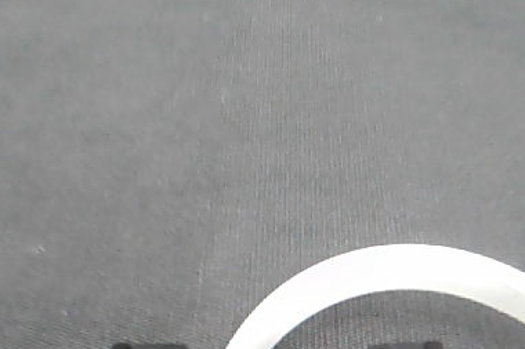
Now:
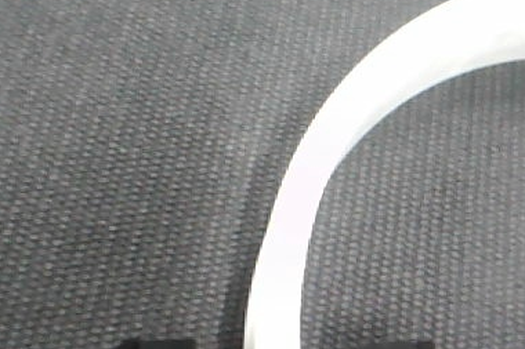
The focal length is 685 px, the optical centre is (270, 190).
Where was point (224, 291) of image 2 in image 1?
out of view
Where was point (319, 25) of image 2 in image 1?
[244, 293]
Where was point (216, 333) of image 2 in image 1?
out of view
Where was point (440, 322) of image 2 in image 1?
out of view
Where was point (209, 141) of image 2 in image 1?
out of view
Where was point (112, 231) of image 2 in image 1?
out of view
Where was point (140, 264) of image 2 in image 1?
out of view
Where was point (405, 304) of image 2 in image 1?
out of view
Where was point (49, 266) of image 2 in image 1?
out of view
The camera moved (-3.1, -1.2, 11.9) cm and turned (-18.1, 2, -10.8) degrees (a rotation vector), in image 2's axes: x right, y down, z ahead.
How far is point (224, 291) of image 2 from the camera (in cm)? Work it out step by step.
Match in image 1: out of view, so can't triangulate
Estimated depth ≈ 13.4 cm
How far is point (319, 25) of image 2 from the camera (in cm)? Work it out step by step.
Match in image 1: (244, 293)
Lens distortion: small
With the camera's turn undone = (244, 293) rotated by (18.1, -2, 10.8) degrees = (221, 67)
Parallax in x = 221 - 319 = -98 px
Pixels from centre = 221 - 270 = -49 px
Depth = (focal length * move right - pixels from centre * move ahead) / parallax = (685 * (-3.1) - (-49) * 11.9) / (-98) = (-2123.5 - (-583.1)) / (-98) = -1540.4 / (-98) = 15.7 cm
